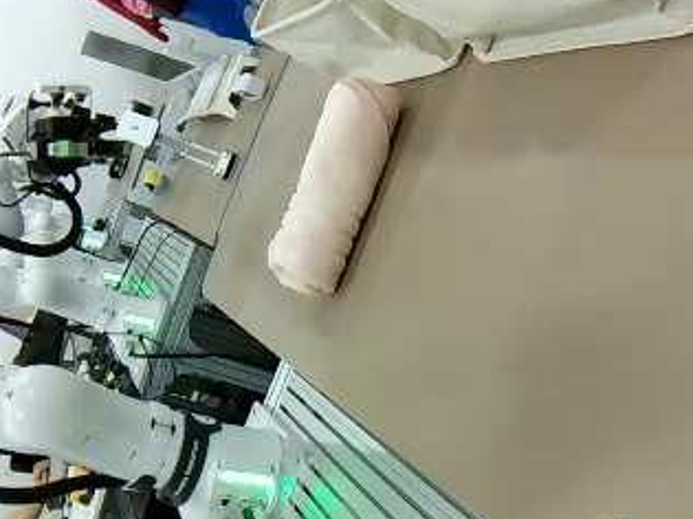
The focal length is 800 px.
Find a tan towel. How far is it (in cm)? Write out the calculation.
Location: (348, 150)
Endpoints: (294, 289), (373, 84)
Span in the image = √((373 − 294)² + (289 − 84)²) = 220 px
True span ≈ 21.3 cm
Depth = focal length × true span / span in the image = 800 × 21.3 / 220 = 77.5 cm
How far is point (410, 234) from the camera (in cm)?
68.3
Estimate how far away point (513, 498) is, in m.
0.471
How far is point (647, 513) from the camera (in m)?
0.383
